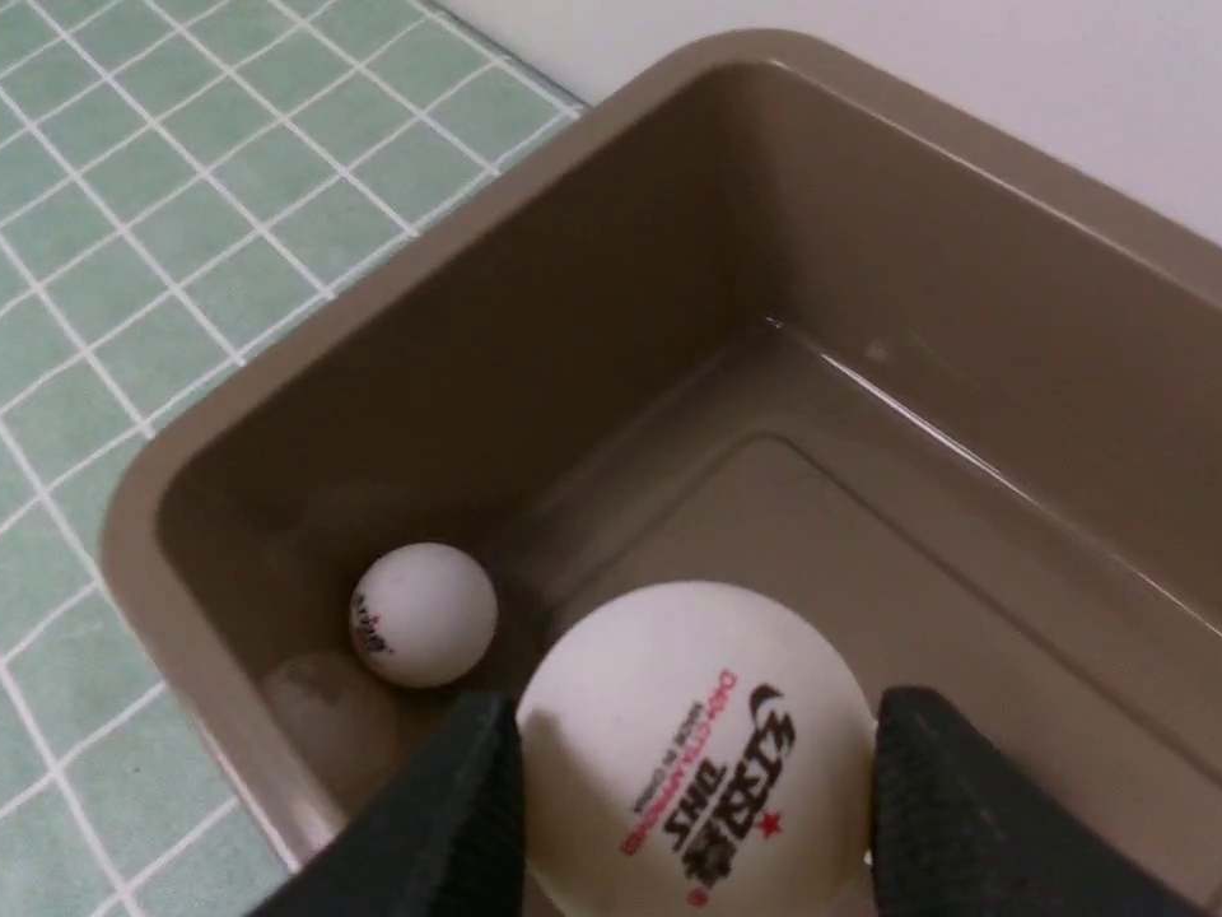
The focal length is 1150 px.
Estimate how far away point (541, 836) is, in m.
0.12
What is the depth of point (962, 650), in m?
0.34
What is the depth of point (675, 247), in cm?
36.0
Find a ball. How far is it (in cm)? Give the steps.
Location: (421, 596)
Endpoints: (350, 615), (497, 615)
Size in the image = 497 - 350 = 147 px
Real size ≈ 4.1 cm
Depth = focal length * real size / size in the image = 1150 * 4.1 / 147 = 32.1 cm
